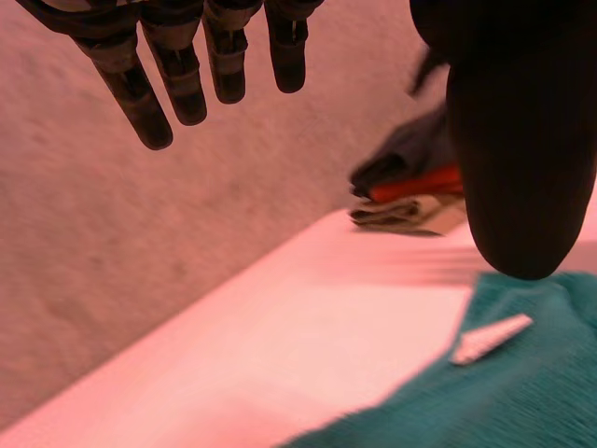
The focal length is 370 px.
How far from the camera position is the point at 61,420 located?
0.448m

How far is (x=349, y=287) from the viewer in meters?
0.472

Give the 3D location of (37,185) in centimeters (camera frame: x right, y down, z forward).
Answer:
(-38.8, -6.2, 53.8)

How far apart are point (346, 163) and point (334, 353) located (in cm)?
73.6

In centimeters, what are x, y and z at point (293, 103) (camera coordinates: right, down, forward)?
(-1.5, -30.7, 90.4)

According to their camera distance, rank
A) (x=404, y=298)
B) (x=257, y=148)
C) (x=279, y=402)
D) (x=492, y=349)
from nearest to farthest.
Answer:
(x=492, y=349), (x=279, y=402), (x=404, y=298), (x=257, y=148)

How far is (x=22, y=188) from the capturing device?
52.6 centimetres

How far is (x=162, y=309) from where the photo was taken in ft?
2.114

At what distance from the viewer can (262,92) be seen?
0.842 metres

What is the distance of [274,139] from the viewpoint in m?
0.855

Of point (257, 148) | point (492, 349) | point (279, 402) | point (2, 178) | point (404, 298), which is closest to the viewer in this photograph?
point (492, 349)

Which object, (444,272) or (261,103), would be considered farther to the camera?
(261,103)

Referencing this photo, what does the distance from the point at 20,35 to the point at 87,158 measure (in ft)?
0.636

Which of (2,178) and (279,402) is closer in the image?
(279,402)

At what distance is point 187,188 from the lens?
2.287 ft

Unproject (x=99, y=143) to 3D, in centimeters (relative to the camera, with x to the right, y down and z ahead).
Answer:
(-33.1, -13.9, 60.1)

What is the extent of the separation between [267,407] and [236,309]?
10.29 inches

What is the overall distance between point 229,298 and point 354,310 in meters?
0.290

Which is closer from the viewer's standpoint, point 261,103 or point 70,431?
point 70,431

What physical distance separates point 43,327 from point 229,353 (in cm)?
30.3

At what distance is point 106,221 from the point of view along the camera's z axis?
0.598 m

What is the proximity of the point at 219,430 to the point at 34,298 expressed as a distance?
0.387 meters

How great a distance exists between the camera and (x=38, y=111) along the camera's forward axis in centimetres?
54.8
